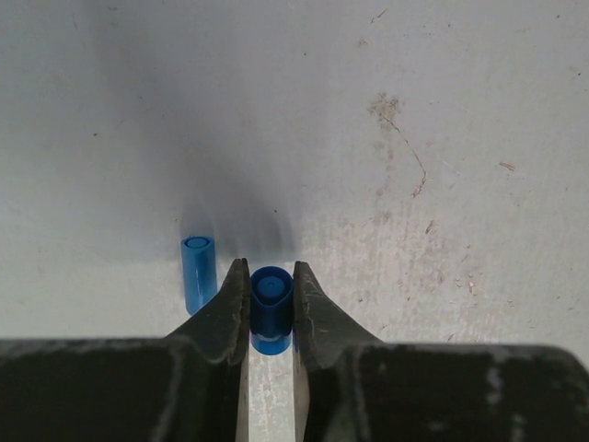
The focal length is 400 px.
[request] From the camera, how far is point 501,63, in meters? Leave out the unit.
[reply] 0.138
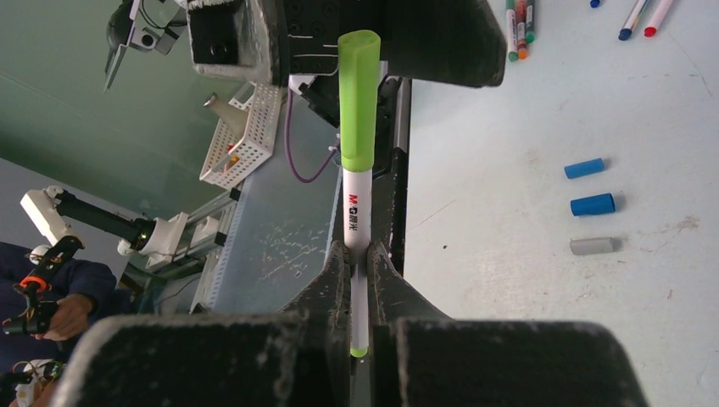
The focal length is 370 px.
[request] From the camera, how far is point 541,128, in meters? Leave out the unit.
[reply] 0.392
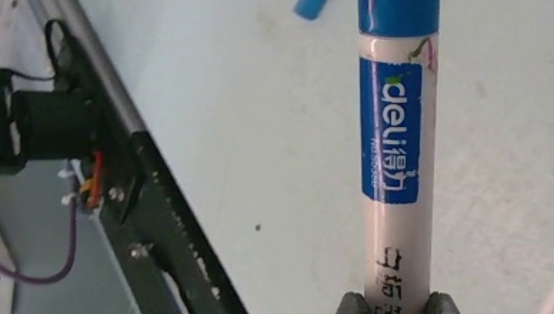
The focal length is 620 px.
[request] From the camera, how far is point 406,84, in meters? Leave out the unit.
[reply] 0.110
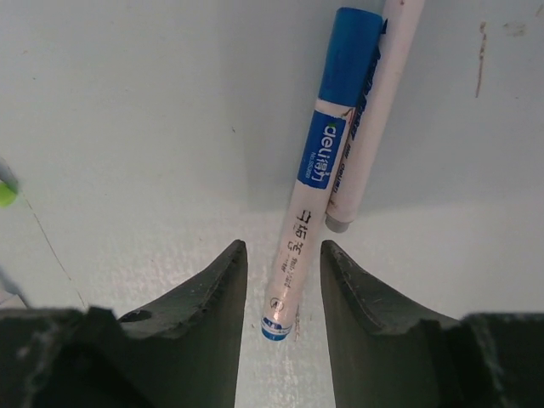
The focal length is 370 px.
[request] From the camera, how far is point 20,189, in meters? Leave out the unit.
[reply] 0.175
